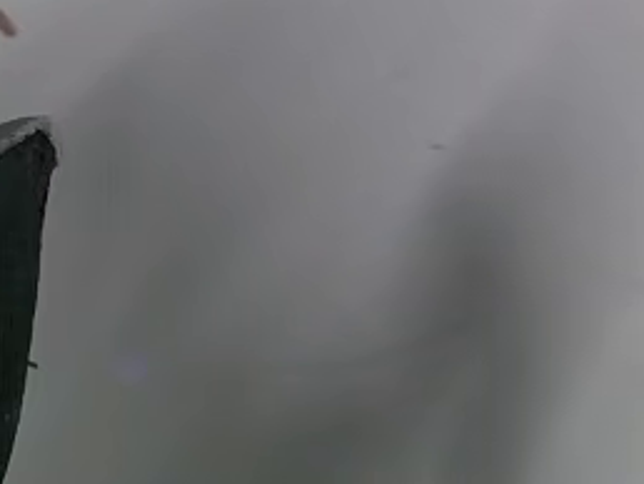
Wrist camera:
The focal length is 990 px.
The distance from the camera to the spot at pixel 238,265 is 17 cm.
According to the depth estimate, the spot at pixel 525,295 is 17 cm from the camera.
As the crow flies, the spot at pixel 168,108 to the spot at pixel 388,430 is 7 cm.
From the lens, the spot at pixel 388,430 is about 16 cm away.
